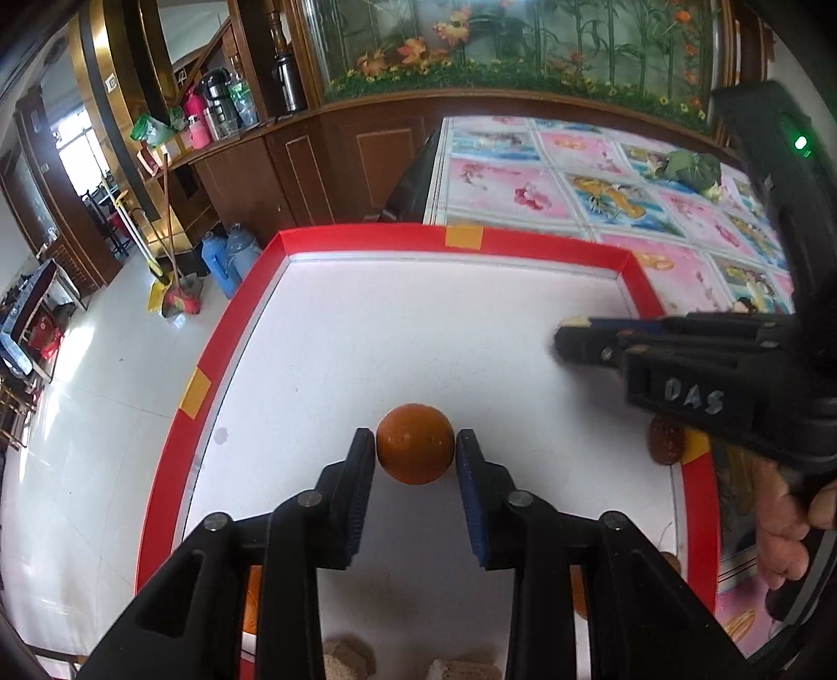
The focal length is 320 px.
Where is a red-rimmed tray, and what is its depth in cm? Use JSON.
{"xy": [366, 233], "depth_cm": 21.1}
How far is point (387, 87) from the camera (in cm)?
93.1
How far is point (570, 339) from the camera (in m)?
0.146
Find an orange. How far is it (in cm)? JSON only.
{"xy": [415, 443], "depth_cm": 11.1}
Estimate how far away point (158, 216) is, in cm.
129.2
